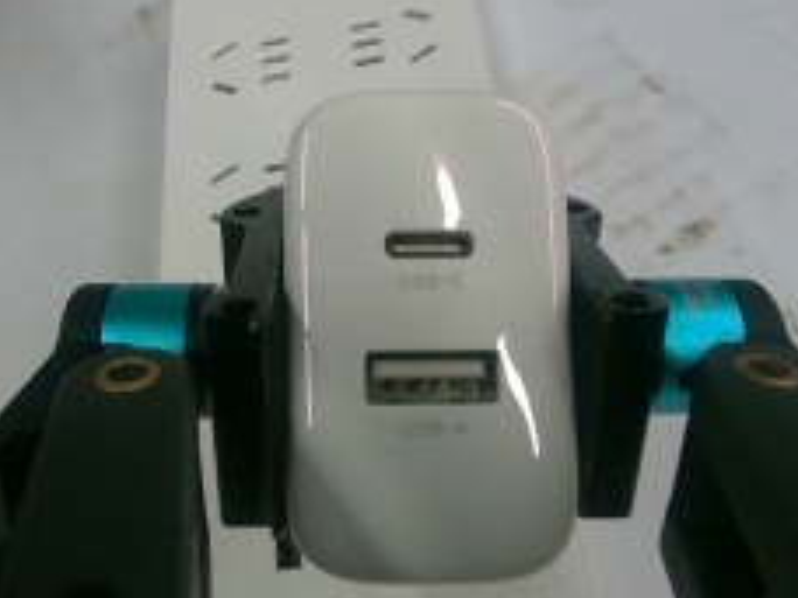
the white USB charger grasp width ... 1.3 inches
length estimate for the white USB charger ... 2.4 inches
